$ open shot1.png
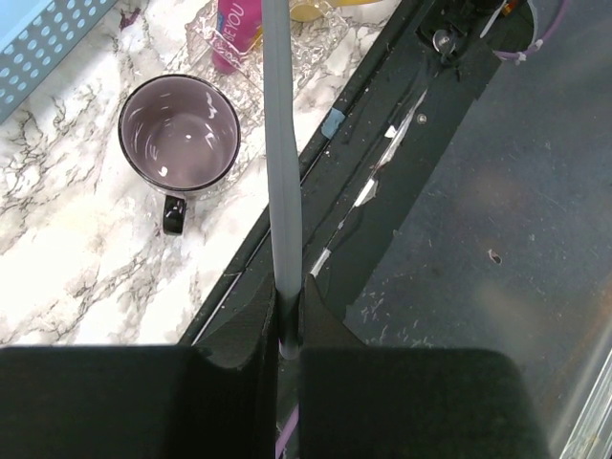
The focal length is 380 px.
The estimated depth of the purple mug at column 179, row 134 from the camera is 35.5 cm.
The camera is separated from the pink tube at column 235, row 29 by 28.7 cm.
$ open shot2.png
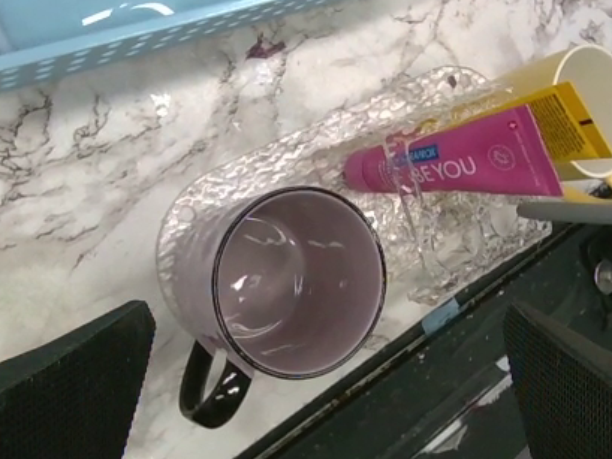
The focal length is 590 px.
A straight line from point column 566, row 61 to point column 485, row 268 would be 16.1 cm long.
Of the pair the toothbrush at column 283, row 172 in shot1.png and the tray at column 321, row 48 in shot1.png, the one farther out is the tray.
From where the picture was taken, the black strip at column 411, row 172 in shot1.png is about 44.0 cm away.
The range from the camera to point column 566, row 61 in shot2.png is 35.1 cm.
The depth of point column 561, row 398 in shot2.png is 10.5 cm.
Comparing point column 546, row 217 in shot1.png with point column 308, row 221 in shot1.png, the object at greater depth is point column 546, row 217 in shot1.png.
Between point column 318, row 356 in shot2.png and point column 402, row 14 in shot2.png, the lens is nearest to point column 318, row 356 in shot2.png.
